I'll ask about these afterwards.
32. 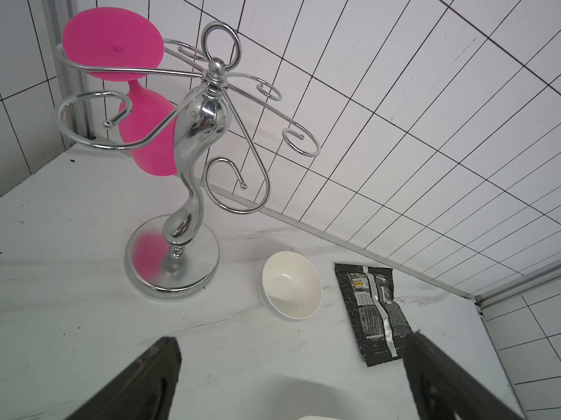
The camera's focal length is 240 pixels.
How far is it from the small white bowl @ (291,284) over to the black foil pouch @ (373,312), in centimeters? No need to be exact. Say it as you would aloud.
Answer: twenty centimetres
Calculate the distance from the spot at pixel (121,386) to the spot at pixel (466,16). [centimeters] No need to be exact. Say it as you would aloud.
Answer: fifty-two centimetres
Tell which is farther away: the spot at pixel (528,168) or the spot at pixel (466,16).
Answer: the spot at pixel (528,168)
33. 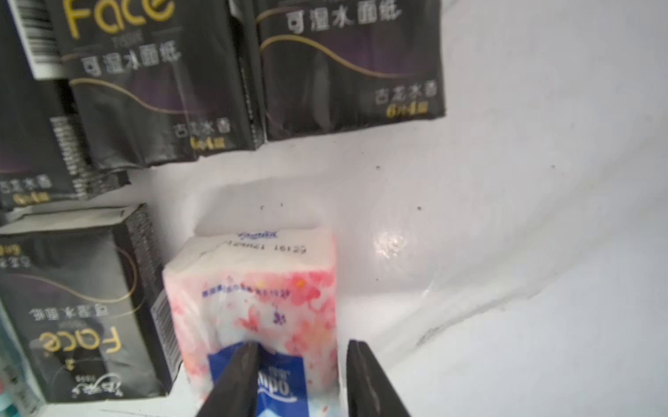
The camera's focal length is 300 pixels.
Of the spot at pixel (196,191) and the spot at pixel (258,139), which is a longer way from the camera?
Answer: the spot at pixel (196,191)
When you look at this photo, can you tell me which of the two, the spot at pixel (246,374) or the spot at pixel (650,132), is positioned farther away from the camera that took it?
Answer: the spot at pixel (650,132)
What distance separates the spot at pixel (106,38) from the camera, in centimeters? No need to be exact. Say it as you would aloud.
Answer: six centimetres
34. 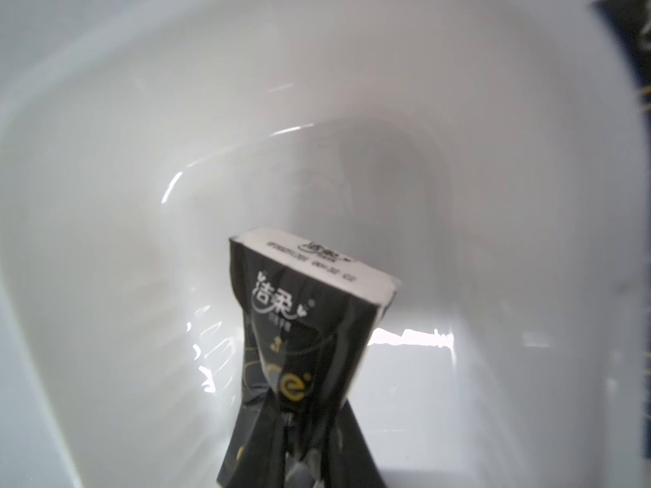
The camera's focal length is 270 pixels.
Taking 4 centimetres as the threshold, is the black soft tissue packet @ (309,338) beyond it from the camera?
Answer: yes
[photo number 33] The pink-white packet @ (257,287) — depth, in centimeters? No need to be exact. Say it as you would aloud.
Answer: eight centimetres
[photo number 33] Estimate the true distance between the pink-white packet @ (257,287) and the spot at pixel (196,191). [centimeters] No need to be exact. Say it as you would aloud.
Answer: four centimetres
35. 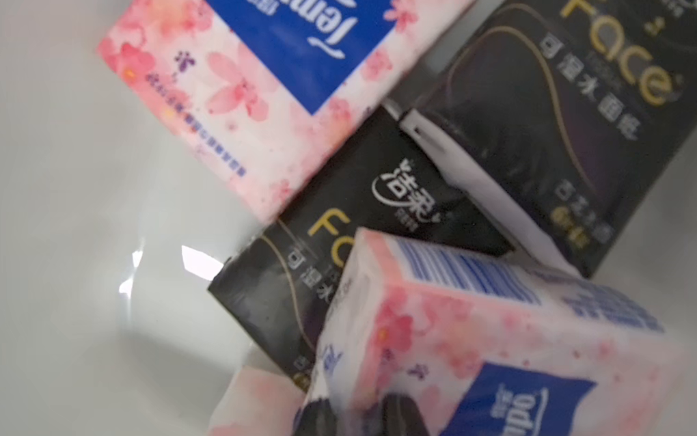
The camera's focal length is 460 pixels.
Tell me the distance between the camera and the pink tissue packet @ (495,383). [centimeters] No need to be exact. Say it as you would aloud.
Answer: nine centimetres
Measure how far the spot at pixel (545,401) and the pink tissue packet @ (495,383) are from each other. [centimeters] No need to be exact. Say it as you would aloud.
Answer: one centimetre
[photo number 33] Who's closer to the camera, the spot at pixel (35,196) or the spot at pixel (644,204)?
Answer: the spot at pixel (35,196)
